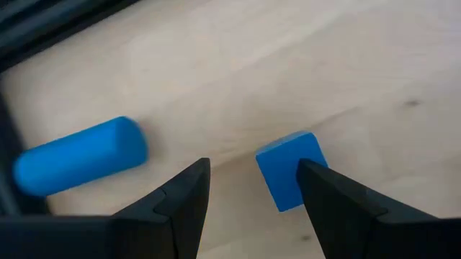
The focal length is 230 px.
> Would 'it's to the right of the blue cylinder at pixel column 80, row 157' be a correct hint for locating the blue cube at pixel column 289, row 169 in this photo?
yes
> If the gripper must move away from the blue cylinder at pixel column 80, row 157, should it shift right or left in this view?
right
